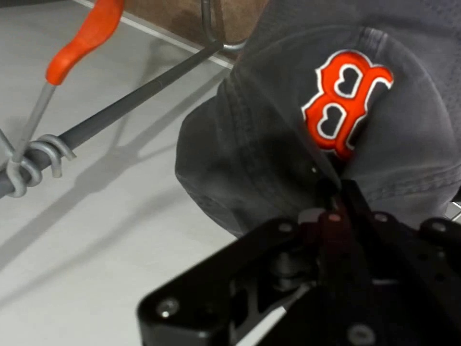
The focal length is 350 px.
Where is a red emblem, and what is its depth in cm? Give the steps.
Pixel: (343, 102)
Edges: (315, 143), (366, 56)
Size in the image = √((366 − 315)² + (143 − 56)²) = 101 px
True size ≈ 5.0 cm
Depth = focal length × true size / size in the image = 350 × 5.0 / 101 = 17.3 cm
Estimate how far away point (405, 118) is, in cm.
17.5
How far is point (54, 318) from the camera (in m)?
0.48
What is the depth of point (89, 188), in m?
0.66
